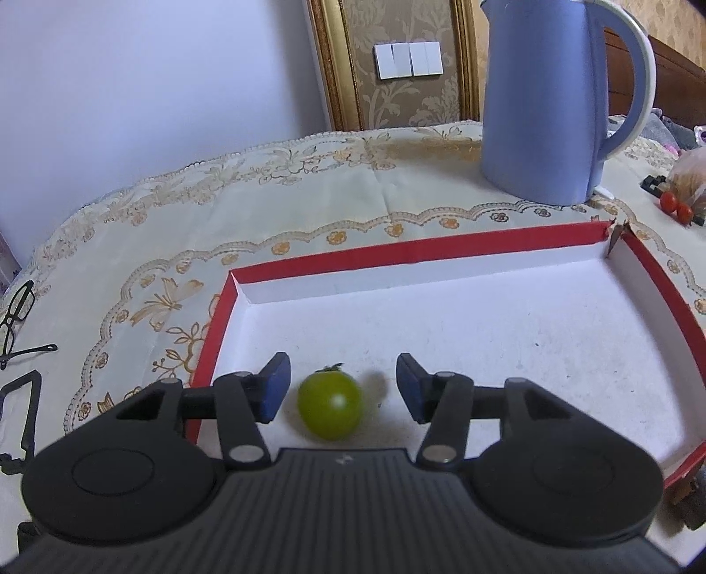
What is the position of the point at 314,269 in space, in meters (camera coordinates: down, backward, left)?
(-0.007, -0.229, 0.020)

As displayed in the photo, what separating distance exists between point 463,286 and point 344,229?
0.13 m

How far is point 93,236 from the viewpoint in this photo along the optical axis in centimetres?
41.9

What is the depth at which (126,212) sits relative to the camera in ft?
1.48

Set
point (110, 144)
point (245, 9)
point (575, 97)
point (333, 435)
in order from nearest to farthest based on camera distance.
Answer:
point (333, 435), point (575, 97), point (245, 9), point (110, 144)

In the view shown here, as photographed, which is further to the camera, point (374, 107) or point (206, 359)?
point (374, 107)

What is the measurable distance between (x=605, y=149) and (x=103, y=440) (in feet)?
1.33

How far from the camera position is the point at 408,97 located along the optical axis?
0.72 metres

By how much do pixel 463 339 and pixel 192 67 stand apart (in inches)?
33.37

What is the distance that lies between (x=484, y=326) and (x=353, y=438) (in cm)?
10.7

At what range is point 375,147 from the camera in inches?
17.74

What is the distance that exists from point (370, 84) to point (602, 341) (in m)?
0.73

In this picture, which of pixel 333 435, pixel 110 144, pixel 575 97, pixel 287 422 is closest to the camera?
pixel 333 435

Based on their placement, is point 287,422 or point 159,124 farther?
point 159,124

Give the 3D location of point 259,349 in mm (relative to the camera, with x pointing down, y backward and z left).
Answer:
(48, -213, 56)

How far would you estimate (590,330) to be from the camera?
17.5 cm

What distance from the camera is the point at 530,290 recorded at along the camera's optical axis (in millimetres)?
209

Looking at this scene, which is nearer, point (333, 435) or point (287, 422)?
point (333, 435)

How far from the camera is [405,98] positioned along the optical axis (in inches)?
28.42

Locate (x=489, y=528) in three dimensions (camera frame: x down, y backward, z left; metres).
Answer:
(0.042, -0.039, -0.025)

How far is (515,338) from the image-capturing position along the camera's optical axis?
0.608 ft

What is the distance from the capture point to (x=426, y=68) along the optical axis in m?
0.67

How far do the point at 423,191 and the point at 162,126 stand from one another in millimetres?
739
